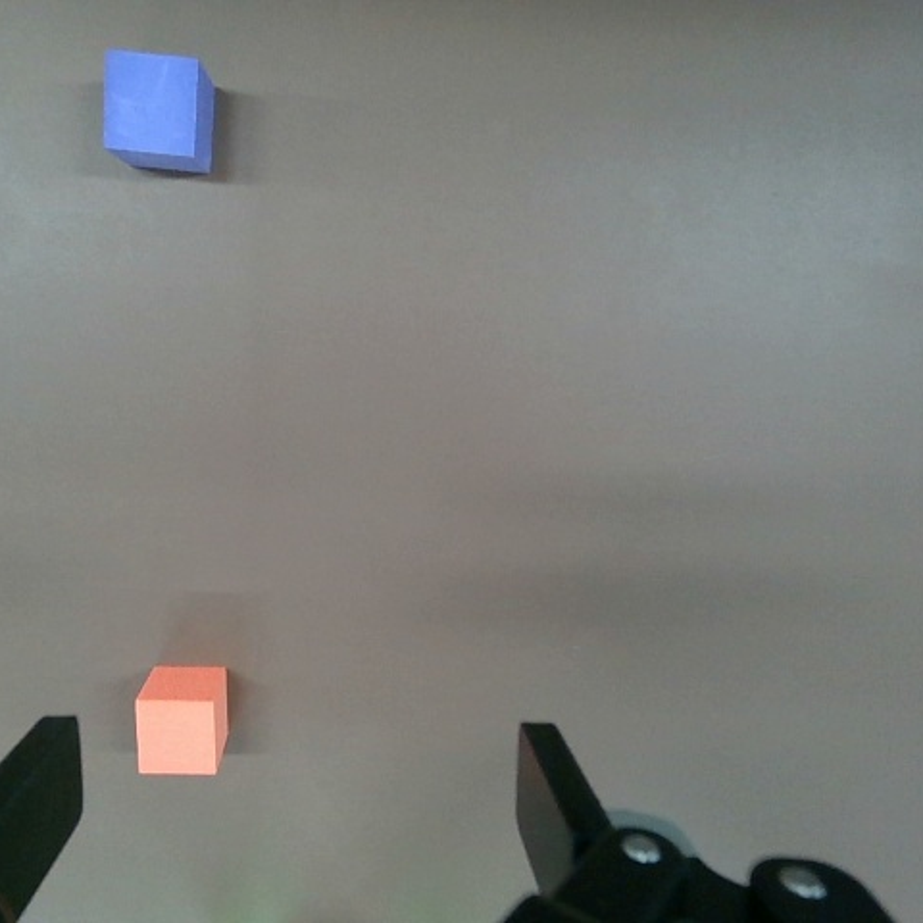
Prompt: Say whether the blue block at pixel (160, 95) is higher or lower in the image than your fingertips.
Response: higher

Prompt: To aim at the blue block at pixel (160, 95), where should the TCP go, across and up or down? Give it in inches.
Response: left 4.3 inches, up 10.2 inches

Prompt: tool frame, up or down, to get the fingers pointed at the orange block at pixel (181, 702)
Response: down

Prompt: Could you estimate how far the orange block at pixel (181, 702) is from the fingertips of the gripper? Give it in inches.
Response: 17.1 inches

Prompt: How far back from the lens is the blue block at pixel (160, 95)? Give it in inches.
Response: 18.6 inches

